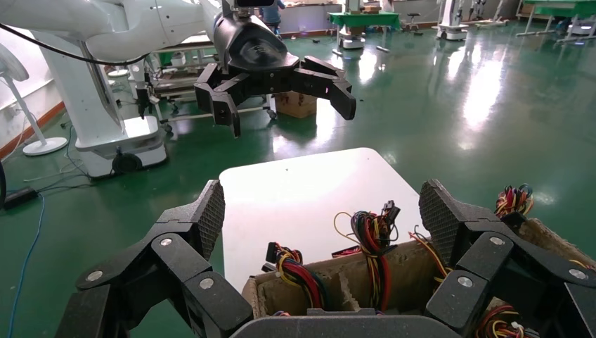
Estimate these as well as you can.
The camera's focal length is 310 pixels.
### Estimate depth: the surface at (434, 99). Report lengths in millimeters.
roughly 2918 millimeters

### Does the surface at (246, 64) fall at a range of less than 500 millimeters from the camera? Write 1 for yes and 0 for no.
1

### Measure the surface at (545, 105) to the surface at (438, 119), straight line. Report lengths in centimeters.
roughly 107.1 centimeters

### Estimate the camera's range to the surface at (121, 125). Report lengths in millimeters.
roughly 1750 millimeters

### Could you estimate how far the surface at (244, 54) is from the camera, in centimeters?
roughly 33.3 centimeters

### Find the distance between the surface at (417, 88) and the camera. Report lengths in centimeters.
roughly 320.3 centimeters

